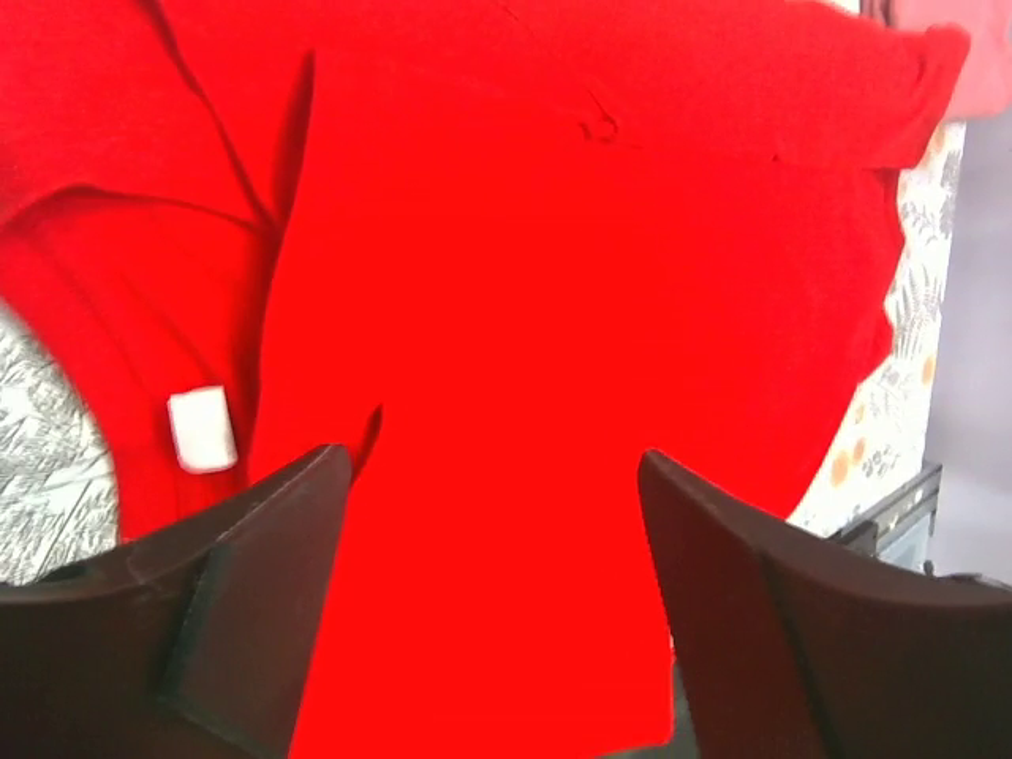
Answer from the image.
Which way should the camera pan to bring the small white label at (198, 411) to the centre of the view, right or left?
left
Turned upside down by a half turn, would the image show the small white label at (198, 411) in its right half?
yes
